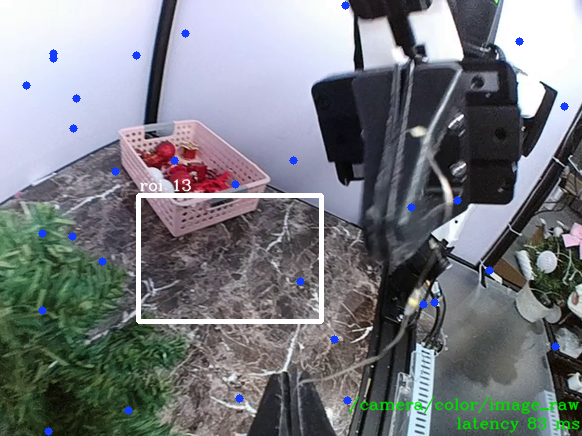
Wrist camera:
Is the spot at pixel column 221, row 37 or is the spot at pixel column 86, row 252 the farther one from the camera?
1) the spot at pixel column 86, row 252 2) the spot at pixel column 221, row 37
2
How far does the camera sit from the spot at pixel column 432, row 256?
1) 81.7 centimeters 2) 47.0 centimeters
2
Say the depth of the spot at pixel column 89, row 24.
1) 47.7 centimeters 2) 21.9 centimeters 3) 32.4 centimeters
1
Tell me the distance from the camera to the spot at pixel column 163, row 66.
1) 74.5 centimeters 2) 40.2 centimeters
1
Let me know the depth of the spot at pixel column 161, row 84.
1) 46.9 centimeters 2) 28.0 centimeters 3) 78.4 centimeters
3
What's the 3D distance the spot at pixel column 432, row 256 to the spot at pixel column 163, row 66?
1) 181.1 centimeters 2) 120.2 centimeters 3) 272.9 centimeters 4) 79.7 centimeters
4
